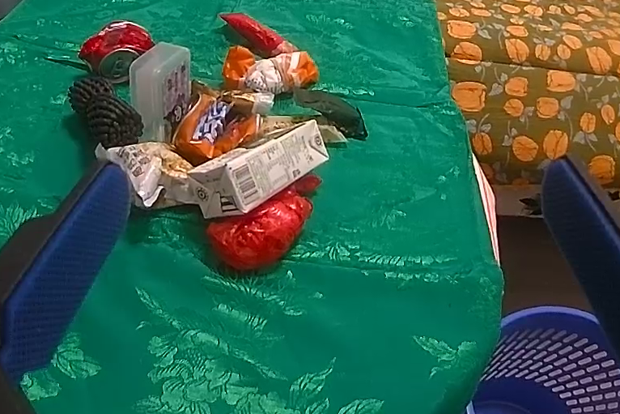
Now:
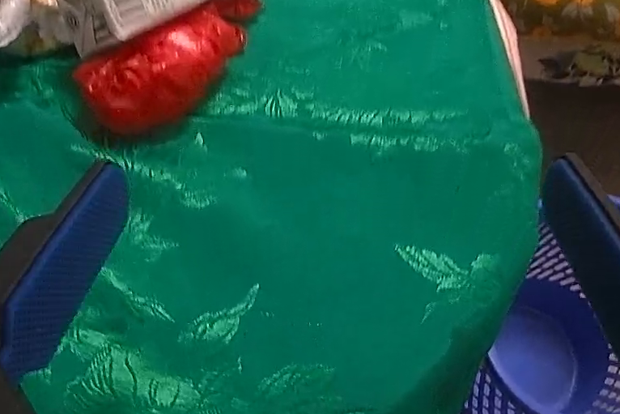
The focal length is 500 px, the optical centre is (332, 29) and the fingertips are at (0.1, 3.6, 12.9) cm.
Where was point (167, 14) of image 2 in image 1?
[269, 195]
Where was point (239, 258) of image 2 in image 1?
[323, 343]
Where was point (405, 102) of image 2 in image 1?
[418, 251]
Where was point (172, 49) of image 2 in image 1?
[274, 218]
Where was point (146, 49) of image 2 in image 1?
[257, 218]
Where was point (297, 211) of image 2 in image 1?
[355, 317]
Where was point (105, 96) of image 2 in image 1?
[233, 247]
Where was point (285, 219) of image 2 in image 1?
[348, 321]
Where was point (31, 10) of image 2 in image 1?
[160, 180]
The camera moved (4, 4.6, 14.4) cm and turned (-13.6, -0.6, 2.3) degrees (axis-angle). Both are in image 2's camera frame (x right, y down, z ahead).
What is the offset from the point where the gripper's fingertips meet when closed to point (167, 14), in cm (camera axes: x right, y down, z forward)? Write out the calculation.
In image 1: (269, 195)
Lens distortion: small
With the camera's turn undone = (269, 195) rotated by (13.6, 0.6, -2.3) degrees = (281, 73)
Disparity in x = 281 − 167 = 114 px
Pixels from centre = 281 − 332 = -51 px
Depth = (focal length × move right − pixels from centre × move ahead) / disparity = (500 × 4 − (-51) × 14.4) / 114 = (2000 − (-734.4)) / 114 = 2734.4 / 114 = 24.0 cm
Right of the camera ≈ -8.2 cm
Down from the camera ≈ -0.7 cm
From the fingertips = (right, down, depth) − fingertips = (-8.2, -0.7, 24.0) − (0.1, 3.6, 12.9) = (-8.3, -4.3, 11.1) cm
Would the fingertips close on that exact spot? no
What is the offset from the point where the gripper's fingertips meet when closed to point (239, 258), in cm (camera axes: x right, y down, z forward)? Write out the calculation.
In image 1: (323, 343)
Lens distortion: too large to triangulate
Depth by eye ≈ 17.8 cm
Right of the camera ≈ -3.6 cm
Down from the camera ≈ 8.9 cm
From the fingertips = (right, down, depth) − fingertips = (-3.6, 8.9, 17.8) − (0.1, 3.6, 12.9) = (-3.7, 5.3, 4.9) cm
Would the fingertips close on that exact spot? no
